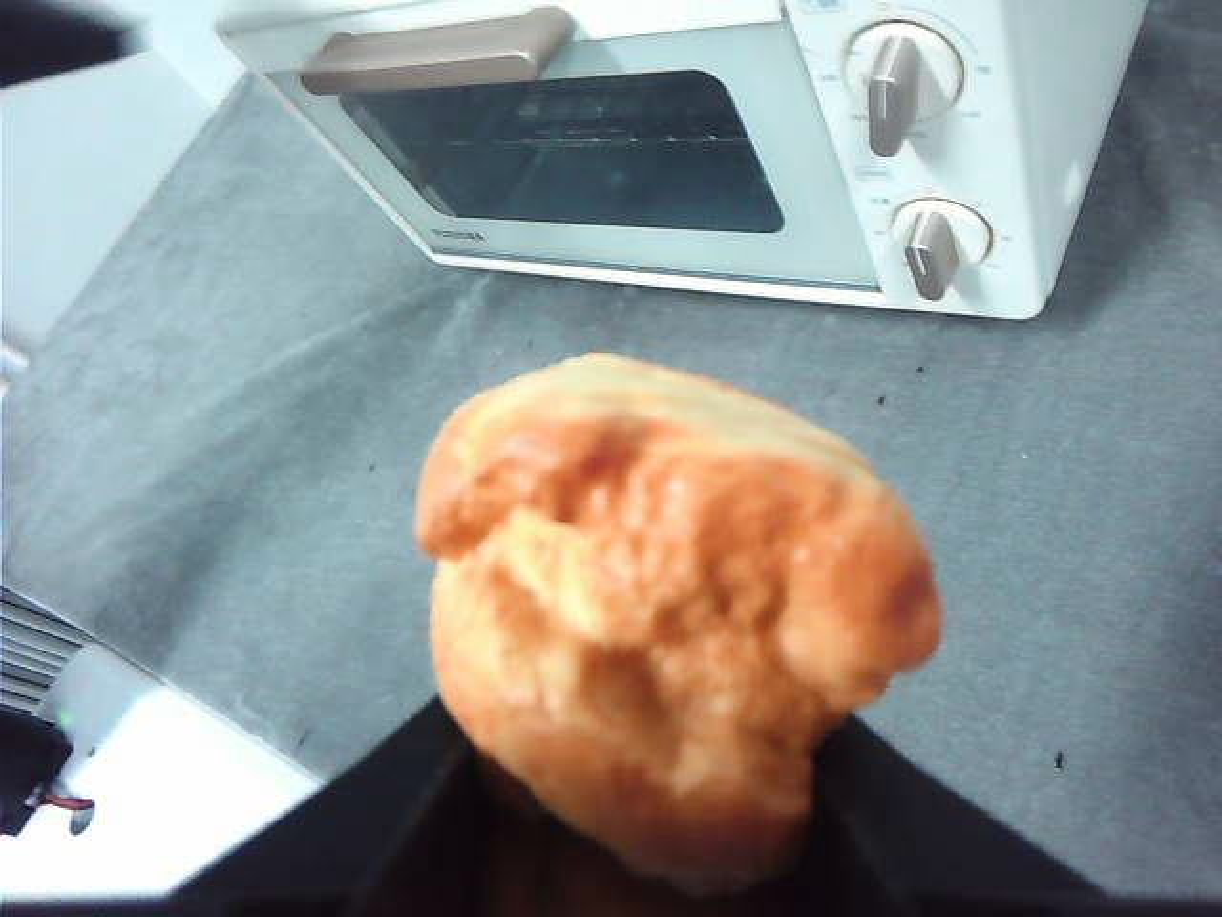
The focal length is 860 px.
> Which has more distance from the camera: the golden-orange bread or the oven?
The oven.
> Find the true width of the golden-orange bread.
4.8 centimeters.
